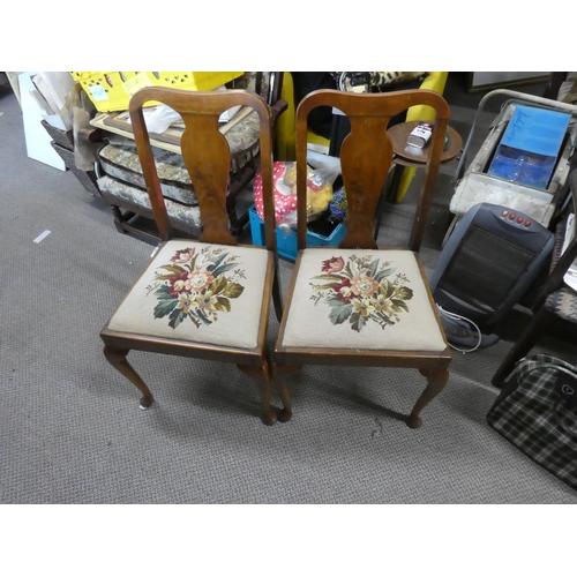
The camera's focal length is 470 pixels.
<question>How far away does the blue box at (x=291, y=237) sit from the point where this was shot? Reply in plain English.</question>
<answer>The blue box at (x=291, y=237) is at a depth of 198 cm.</answer>
<question>How far away does the wooden chair at (x=359, y=271) sit from the point where this was shot? Reply in plain English.</question>
<answer>The wooden chair at (x=359, y=271) is at a depth of 145 cm.</answer>
<question>How far away does the spot at (x=32, y=298) sit from the point where this was shot? Reply in plain English.</question>
<answer>The spot at (x=32, y=298) is at a depth of 205 cm.</answer>
<question>How far away does the spot at (x=160, y=364) sit from the point where this was shot? Reply in plain English.</question>
<answer>The spot at (x=160, y=364) is at a depth of 181 cm.</answer>
<question>How far away does the spot at (x=250, y=179) sit from the point where this was shot? Reply in plain English.</question>
<answer>The spot at (x=250, y=179) is at a depth of 204 cm.</answer>
<question>How far away does the spot at (x=384, y=421) sit from the point where this was shot? Reply in plain English.</question>
<answer>The spot at (x=384, y=421) is at a depth of 163 cm.</answer>
<question>How far does the wooden chair at (x=359, y=271) sit from the blue box at (x=291, y=237)? Reply in plain English.</question>
<answer>As the crow flies, the blue box at (x=291, y=237) to the wooden chair at (x=359, y=271) is 59 cm.</answer>
<question>Find the distance between the spot at (x=250, y=179) and the spot at (x=160, y=364). Reply in plain English.</question>
<answer>The vector from the spot at (x=250, y=179) to the spot at (x=160, y=364) has a length of 86 cm.</answer>
